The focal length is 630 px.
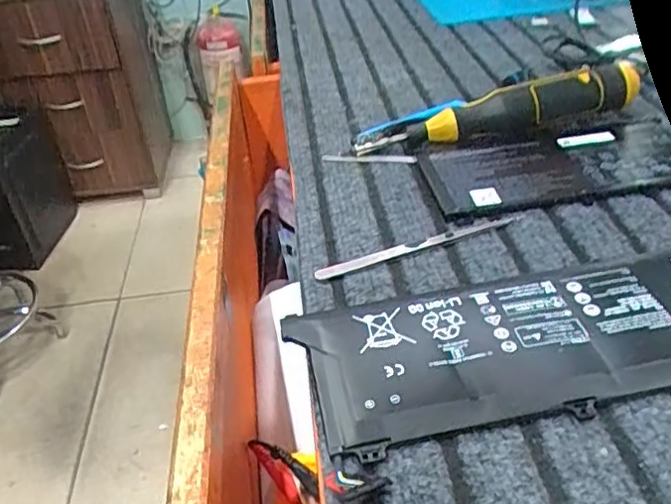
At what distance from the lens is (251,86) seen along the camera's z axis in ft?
2.261

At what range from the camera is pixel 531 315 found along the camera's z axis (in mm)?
320

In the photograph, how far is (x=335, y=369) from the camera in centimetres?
30.2

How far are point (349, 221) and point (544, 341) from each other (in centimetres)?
15.6

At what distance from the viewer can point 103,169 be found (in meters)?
1.959

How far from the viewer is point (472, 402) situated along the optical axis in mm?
279

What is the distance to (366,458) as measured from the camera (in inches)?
10.34

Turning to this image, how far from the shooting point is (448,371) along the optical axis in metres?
0.295

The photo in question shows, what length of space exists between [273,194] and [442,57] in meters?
0.231

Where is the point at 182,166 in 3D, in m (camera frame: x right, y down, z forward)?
(-0.507, -0.284, 2.071)

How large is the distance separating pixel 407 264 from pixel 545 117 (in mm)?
184

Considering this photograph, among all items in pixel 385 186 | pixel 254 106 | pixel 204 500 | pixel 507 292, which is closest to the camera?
pixel 204 500

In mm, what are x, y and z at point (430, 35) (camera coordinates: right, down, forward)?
(106, -244, 703)

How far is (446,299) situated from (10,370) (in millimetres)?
1460

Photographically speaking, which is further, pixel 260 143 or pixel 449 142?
pixel 260 143

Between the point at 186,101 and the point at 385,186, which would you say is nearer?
the point at 385,186

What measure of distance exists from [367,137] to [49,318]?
4.341 ft

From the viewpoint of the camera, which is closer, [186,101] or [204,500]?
[204,500]

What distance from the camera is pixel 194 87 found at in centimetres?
213.4

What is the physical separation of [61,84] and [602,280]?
178.6 cm

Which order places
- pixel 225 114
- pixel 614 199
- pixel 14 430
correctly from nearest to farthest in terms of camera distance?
1. pixel 614 199
2. pixel 225 114
3. pixel 14 430

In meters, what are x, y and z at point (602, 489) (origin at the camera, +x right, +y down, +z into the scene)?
(0.106, 0.094, 0.248)

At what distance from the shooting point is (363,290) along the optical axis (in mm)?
356
